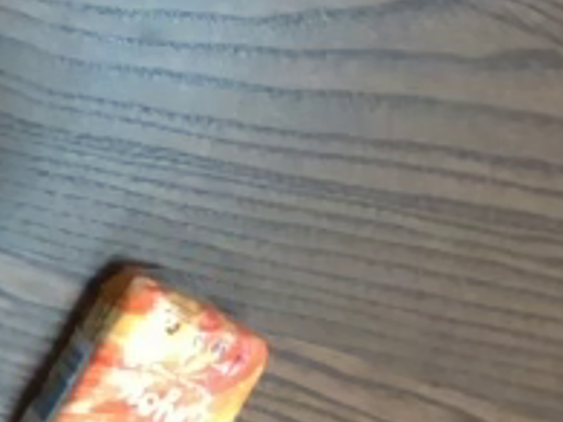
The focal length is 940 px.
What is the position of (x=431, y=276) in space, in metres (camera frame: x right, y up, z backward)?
(0.049, -0.023, -0.343)

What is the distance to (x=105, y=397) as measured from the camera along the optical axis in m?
0.276

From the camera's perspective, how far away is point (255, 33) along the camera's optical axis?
0.296 metres

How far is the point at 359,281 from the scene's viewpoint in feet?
1.089

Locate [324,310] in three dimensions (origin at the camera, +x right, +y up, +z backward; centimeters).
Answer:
(1.3, -3.4, -33.0)

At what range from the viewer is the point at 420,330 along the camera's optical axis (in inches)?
13.66

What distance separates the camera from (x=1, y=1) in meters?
0.263

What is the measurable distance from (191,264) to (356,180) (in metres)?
0.061

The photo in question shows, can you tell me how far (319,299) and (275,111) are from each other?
6.7cm

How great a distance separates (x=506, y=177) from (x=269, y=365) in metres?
0.102

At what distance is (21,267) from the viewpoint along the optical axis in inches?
11.16

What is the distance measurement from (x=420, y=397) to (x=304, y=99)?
12.0 cm

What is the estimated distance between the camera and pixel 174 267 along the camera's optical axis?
11.96 inches

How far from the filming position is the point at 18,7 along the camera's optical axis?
26.6 cm

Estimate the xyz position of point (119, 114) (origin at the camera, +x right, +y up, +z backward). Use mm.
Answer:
(-49, 29, -285)

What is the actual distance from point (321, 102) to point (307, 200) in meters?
0.032

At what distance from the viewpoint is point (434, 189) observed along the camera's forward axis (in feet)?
1.098
